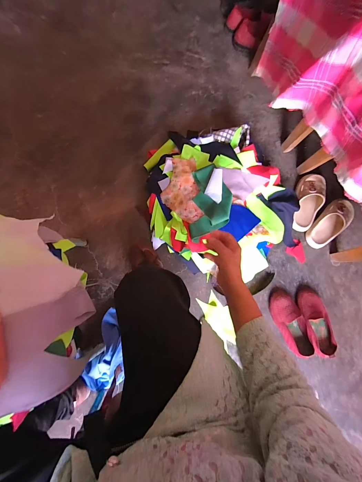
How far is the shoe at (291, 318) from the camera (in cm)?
81.3
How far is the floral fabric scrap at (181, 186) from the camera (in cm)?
78.5
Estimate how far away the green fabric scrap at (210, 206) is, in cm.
75.5
